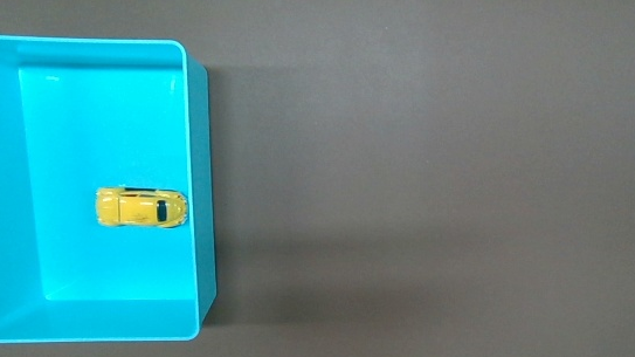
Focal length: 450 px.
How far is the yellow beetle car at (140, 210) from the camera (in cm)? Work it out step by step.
Real size ≈ 4.4 cm
Edge pixels: (140, 225), (142, 189)
Apparent size = √((142 − 140)² + (225 − 189)²) = 36 px
Distance = focal length × real size ÷ apparent size = 450 × 4.4 ÷ 36 = 55.0 cm
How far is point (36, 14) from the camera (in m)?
0.53
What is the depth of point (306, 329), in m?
0.62
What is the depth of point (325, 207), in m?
0.59
